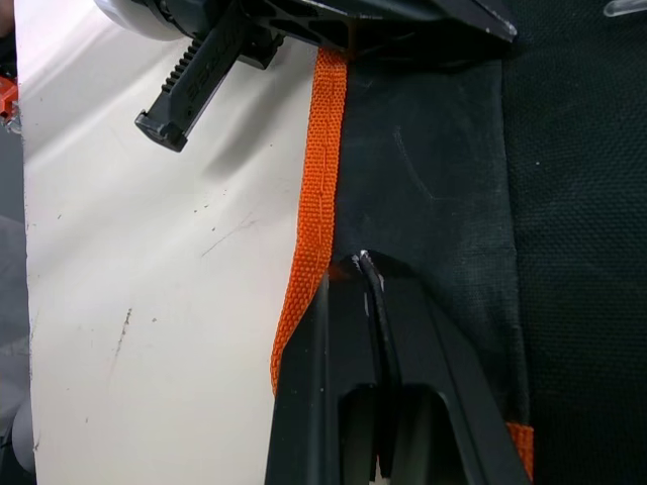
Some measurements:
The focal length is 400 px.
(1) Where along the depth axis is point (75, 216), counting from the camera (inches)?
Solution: Approx. 6.4 inches.
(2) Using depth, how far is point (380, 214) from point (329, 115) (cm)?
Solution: Approx. 3.8 centimetres.
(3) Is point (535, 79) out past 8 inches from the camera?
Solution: No.
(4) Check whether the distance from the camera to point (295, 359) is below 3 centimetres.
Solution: No.
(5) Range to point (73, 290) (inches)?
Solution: Approx. 5.8 inches.
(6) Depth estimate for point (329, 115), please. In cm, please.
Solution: Approx. 12.3 centimetres.
